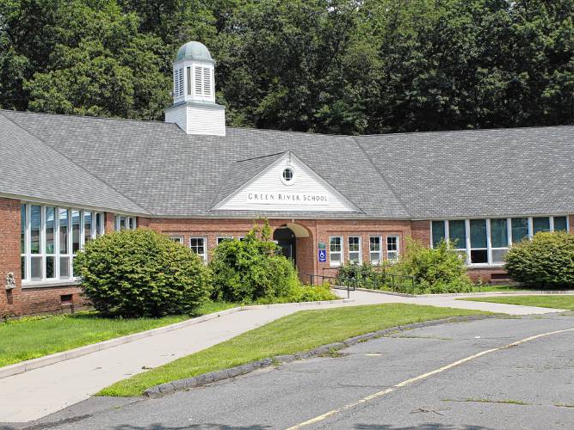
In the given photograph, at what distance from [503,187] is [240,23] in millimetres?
29751

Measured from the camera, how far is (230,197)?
116 feet

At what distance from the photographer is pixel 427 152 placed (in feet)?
143

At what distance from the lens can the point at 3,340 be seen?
56.4ft

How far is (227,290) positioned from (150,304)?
228 inches

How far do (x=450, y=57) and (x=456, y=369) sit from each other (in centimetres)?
4598

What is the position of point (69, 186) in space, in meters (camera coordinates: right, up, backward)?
(-7.49, 0.99, -28.24)

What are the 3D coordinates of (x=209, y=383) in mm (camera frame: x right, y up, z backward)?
(-1166, -2547, -12339)

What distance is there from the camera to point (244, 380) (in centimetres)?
1251

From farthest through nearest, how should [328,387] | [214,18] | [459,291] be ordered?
[214,18]
[459,291]
[328,387]

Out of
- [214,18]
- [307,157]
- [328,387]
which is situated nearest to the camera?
[328,387]

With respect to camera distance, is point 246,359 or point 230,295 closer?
point 246,359

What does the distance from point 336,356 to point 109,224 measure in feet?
54.0

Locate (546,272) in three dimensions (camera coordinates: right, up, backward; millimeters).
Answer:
(10390, -2288, -32627)

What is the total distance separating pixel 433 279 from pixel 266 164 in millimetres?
9130

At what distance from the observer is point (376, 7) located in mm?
64564

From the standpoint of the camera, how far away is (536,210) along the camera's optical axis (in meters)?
38.1

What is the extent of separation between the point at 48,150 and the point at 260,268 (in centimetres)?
1099

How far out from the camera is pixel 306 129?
57.1 m

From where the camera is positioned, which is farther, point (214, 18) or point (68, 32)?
point (214, 18)

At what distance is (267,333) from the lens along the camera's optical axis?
18505 mm

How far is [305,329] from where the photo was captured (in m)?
18.9

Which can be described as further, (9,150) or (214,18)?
(214,18)
